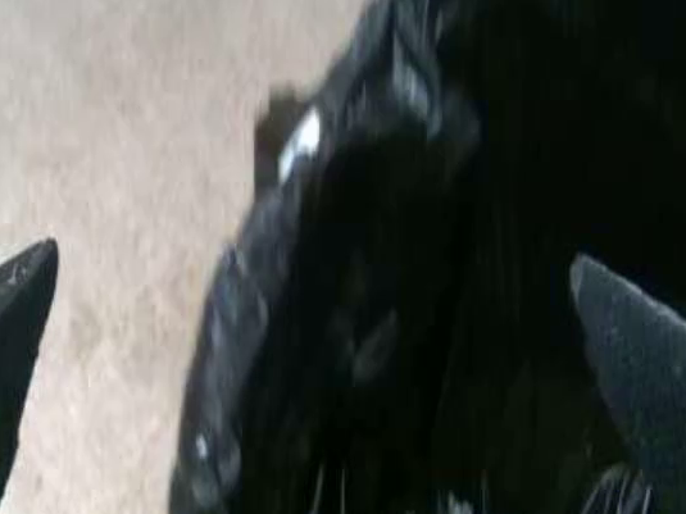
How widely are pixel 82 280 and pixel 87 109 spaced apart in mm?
113

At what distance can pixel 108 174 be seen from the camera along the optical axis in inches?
16.90

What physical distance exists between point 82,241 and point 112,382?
0.277ft

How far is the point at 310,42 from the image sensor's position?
47.0cm

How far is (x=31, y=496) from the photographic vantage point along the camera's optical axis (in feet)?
1.12

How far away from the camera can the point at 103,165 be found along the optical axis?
432 millimetres

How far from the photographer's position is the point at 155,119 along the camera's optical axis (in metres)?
0.45

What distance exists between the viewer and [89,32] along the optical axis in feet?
1.59

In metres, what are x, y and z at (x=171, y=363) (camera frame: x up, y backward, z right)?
(-0.049, -0.375, -0.106)

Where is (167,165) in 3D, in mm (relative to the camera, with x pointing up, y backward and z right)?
(48, -431, -124)

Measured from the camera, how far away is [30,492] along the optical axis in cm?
34.3

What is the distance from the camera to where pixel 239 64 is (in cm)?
46.3

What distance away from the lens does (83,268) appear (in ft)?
1.31

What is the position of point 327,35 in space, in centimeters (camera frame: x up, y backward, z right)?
(12.3, -47.3, -1.3)

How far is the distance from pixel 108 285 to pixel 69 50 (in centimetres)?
17.4

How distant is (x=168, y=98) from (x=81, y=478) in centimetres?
21.7

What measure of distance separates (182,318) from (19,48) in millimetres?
247
